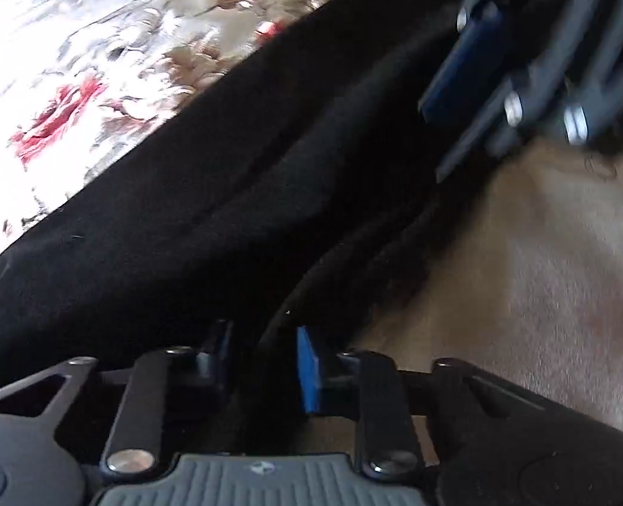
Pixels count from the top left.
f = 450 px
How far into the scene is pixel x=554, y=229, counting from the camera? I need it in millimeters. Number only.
190

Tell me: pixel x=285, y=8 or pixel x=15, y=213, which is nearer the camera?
pixel x=15, y=213

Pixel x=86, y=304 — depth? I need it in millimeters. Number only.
151

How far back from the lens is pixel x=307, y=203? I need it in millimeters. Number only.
178

